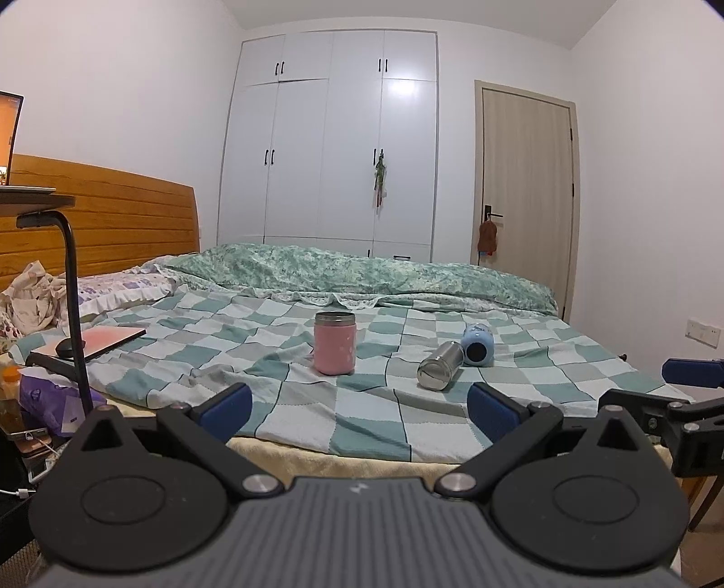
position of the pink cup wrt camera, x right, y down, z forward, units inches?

[-1.9, 1.9, 23.9]

